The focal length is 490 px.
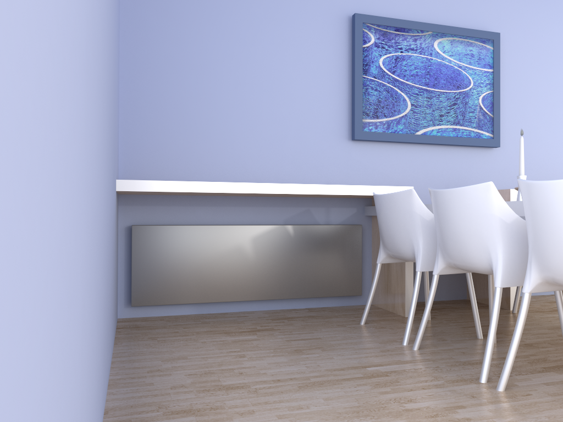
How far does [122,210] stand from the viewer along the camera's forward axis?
3.07m

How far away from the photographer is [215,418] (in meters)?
1.56

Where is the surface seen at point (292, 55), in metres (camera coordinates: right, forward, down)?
(0.07, 3.41, -1.09)

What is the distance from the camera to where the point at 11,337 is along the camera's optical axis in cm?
36

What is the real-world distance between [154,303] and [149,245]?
0.36 metres

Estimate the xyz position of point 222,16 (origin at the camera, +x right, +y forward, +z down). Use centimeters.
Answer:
(-40, 326, -130)

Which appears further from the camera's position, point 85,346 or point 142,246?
point 142,246

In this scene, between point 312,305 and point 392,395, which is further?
point 312,305

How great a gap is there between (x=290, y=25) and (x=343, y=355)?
7.51ft

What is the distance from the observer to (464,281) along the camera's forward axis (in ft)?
12.5

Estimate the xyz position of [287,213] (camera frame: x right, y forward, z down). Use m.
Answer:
(0.04, 3.39, 0.02)

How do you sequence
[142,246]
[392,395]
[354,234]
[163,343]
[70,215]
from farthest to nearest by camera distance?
1. [354,234]
2. [142,246]
3. [163,343]
4. [392,395]
5. [70,215]

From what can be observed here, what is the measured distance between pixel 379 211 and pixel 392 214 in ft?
0.44

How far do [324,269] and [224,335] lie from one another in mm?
998

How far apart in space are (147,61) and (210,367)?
201 cm

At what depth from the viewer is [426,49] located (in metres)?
3.64

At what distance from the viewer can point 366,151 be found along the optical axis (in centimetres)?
357

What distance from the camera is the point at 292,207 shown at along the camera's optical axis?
134 inches

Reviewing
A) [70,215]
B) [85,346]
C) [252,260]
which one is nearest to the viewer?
[70,215]

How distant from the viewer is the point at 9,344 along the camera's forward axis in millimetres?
357

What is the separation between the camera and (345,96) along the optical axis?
3522 mm

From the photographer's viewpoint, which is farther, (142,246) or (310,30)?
(310,30)

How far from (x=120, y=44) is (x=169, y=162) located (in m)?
0.80
